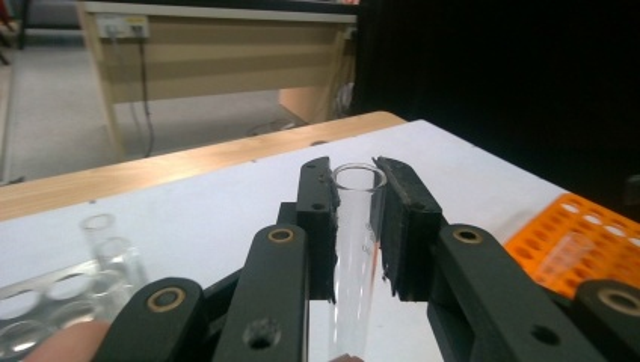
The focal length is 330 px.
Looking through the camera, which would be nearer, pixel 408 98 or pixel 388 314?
pixel 388 314

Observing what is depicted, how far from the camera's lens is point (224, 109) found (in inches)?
89.93

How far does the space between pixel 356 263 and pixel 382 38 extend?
60.38 inches

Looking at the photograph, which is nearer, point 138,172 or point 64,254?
point 64,254

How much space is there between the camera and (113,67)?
4.322 feet

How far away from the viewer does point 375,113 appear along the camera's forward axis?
0.75 meters

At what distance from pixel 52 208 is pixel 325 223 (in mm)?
422

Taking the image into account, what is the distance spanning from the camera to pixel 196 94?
158.2 cm

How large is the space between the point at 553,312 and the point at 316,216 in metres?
0.05

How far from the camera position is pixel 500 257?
6.6 cm

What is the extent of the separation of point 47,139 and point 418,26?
1936 millimetres

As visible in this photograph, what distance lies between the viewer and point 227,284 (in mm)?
72

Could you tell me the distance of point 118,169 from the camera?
1.474 feet

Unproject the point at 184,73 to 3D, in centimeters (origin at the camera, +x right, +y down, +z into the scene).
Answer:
(-61.8, -49.6, 149.6)

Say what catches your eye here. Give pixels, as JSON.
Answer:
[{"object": "glass tube", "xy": [352, 249]}]

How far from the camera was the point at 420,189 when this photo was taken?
0.288 ft

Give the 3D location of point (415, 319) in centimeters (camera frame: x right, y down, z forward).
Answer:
(8.5, 12.3, 29.0)
